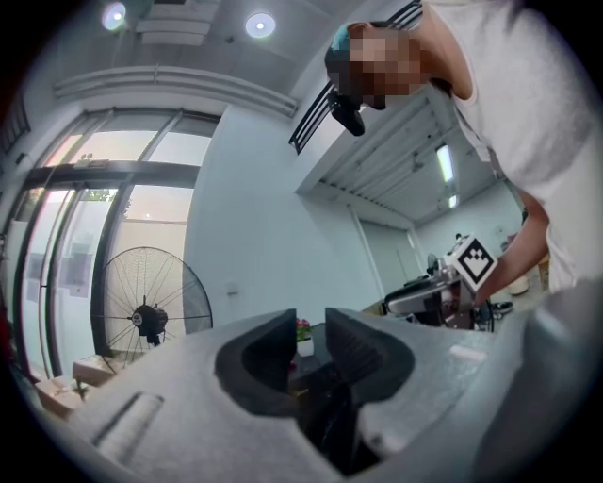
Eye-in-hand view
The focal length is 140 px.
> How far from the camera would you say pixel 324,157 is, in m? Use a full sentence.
The z-distance from the camera to pixel 324,157 is 1.376 metres.
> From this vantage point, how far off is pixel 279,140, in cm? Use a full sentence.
Pixel 279,140 lies at roughly 202.0 centimetres from the camera.
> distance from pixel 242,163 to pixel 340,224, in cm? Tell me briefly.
Straight-line distance, pixel 242,163 to pixel 340,224: 152.1 centimetres.
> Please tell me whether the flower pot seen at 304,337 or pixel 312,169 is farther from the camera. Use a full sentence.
Between the flower pot seen at 304,337 and pixel 312,169, the one lying at greater depth is pixel 312,169.
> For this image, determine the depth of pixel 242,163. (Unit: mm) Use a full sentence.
The range from the camera to pixel 242,163 is 1468 millimetres.
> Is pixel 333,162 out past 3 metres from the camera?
nope
